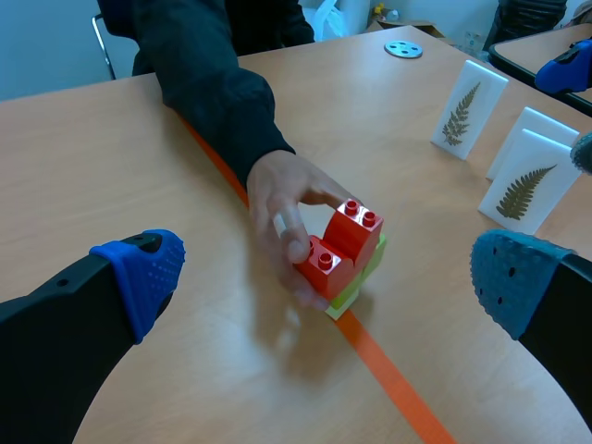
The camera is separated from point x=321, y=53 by 66.8 cm.
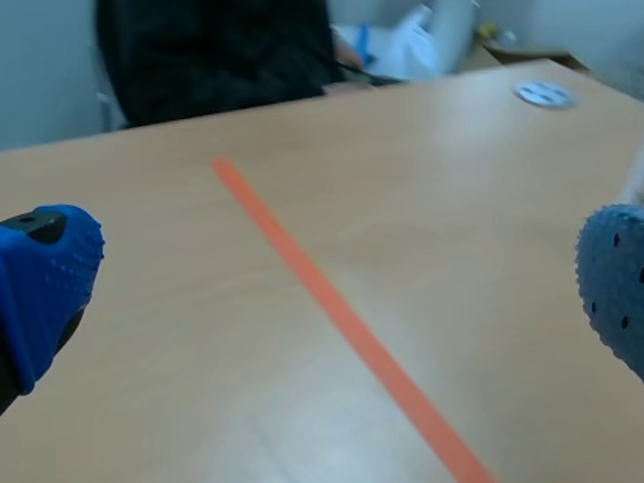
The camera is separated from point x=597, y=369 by 42.7 cm.
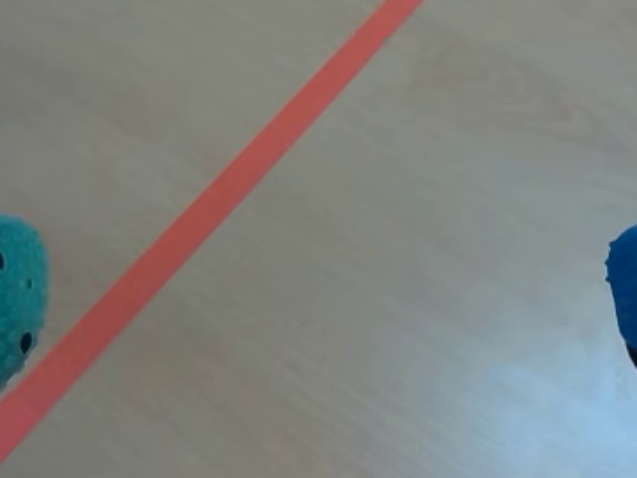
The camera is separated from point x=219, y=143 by 38.5 cm.
